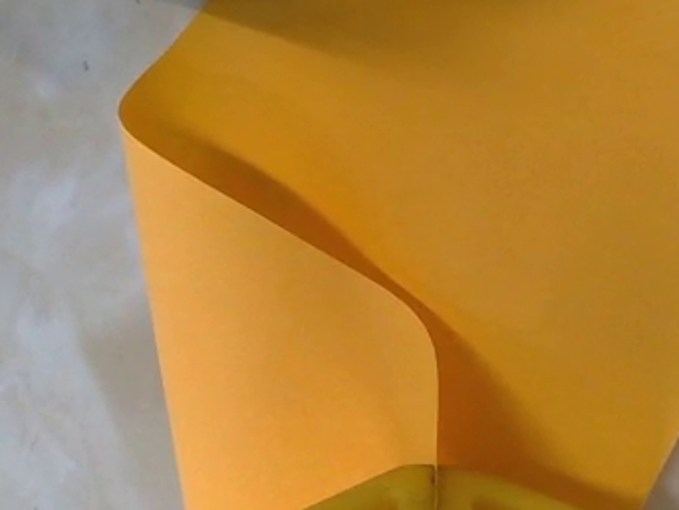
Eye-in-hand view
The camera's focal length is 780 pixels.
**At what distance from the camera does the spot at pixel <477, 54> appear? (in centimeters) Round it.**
10 centimetres from the camera.

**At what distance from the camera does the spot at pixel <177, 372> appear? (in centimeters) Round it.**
13 centimetres from the camera.

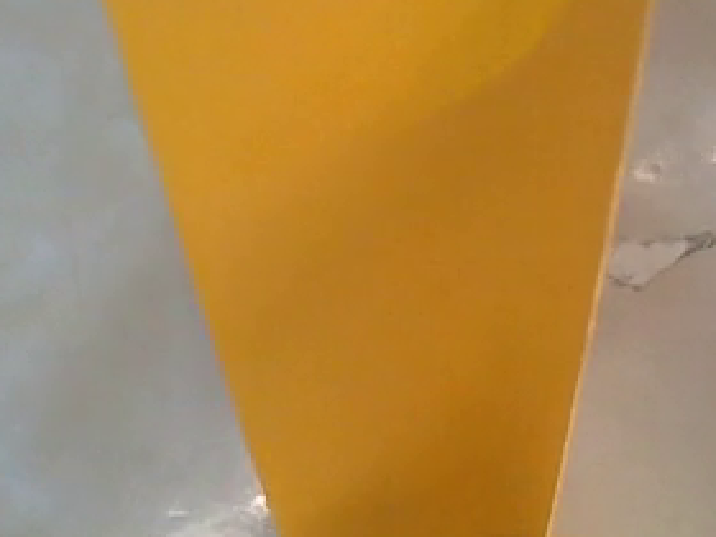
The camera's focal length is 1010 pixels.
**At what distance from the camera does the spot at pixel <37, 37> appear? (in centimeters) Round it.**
12 centimetres from the camera.

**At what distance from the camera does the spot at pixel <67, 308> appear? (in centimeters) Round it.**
12 centimetres from the camera.

